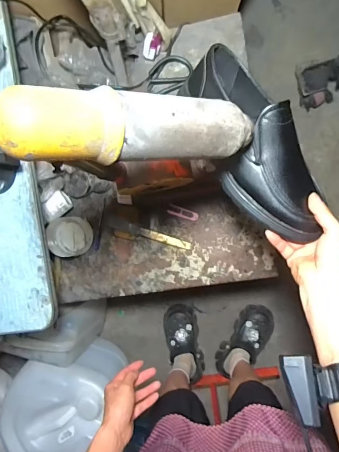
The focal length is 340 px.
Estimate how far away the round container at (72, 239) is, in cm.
76.6
